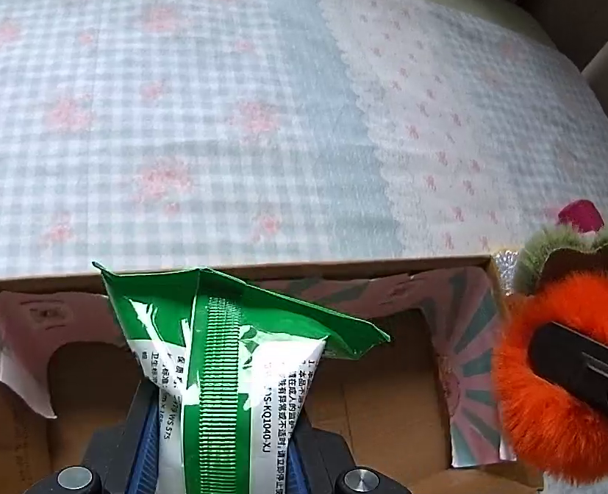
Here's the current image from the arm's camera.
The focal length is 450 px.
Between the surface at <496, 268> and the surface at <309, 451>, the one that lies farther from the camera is the surface at <496, 268>.
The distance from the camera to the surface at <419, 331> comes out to 36.2 cm.
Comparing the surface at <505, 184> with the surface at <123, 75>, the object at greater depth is the surface at <505, 184>.
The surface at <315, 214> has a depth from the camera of 38.4 cm.
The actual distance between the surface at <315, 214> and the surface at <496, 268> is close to 15.8 cm.
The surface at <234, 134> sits 38.9 cm from the camera.
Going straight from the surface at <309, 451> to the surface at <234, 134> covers 33.8 cm.
